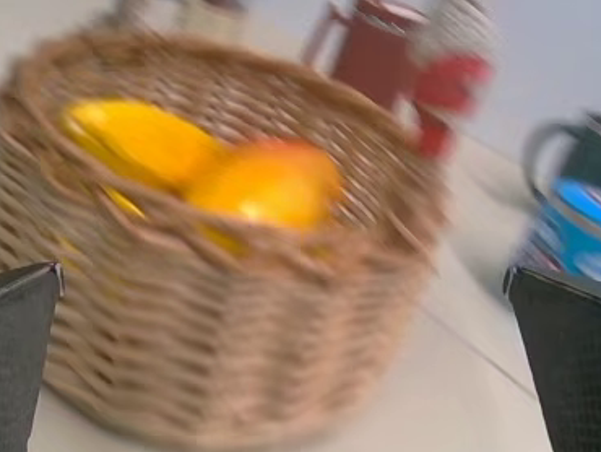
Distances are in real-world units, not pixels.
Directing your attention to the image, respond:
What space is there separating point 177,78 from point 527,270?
0.872 feet

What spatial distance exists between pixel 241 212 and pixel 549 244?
26.2 centimetres

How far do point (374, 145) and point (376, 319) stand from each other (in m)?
0.135

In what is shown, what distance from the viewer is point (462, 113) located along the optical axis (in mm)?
216

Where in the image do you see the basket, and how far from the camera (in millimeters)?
[216, 288], 192 millimeters

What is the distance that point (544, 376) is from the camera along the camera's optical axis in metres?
0.092

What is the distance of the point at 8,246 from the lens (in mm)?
213

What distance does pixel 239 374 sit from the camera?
8.21 inches

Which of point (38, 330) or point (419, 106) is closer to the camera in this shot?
point (38, 330)

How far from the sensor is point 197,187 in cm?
23.7

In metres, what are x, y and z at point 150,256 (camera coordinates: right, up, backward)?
(-0.044, -0.009, -0.184)

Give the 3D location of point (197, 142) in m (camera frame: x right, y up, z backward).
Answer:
(-0.044, 0.036, -0.273)

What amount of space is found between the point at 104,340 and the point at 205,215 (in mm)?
61

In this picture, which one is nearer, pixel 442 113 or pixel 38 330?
pixel 38 330

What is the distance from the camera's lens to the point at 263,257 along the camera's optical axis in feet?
0.621

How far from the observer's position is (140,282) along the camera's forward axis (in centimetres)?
19.0

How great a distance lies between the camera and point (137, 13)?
29.9 centimetres
